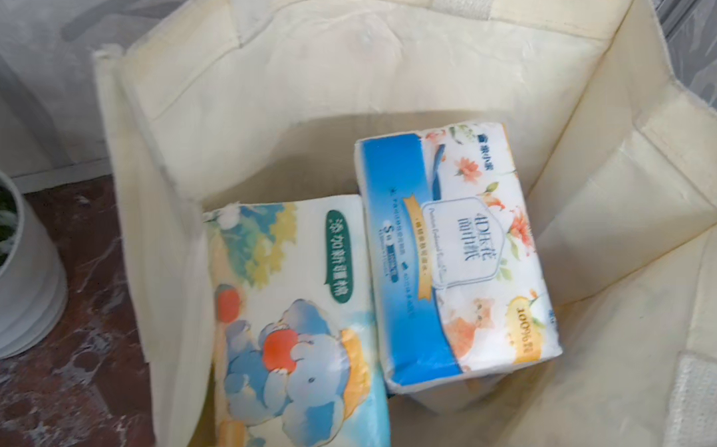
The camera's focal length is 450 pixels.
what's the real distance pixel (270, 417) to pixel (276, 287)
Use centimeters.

6.1 centimeters.

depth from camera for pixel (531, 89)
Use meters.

0.278 meters.

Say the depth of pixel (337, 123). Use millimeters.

339 millimeters.

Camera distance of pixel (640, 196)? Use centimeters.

23.6 centimeters.

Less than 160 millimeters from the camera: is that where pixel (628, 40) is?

No.

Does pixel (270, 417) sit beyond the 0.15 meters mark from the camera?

Yes.

